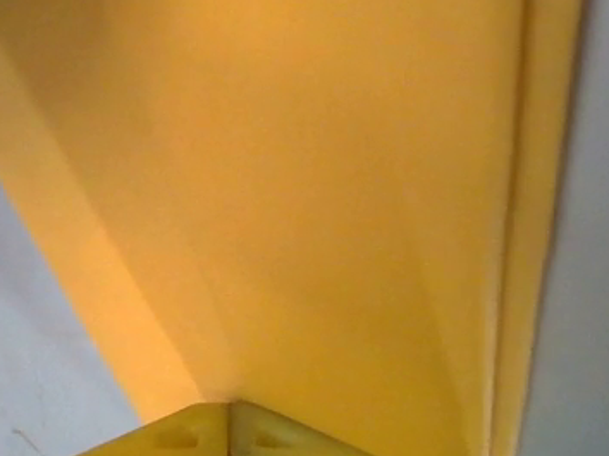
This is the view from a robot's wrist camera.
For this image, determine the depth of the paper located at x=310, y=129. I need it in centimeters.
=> about 6.6 cm
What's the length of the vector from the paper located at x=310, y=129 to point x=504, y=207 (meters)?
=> about 0.020 m
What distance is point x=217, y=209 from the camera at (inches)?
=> about 3.2 in
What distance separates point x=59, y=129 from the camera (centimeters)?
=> about 9.8 cm
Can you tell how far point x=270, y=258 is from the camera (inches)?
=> about 3.1 in
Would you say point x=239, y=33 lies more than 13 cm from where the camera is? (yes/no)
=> no
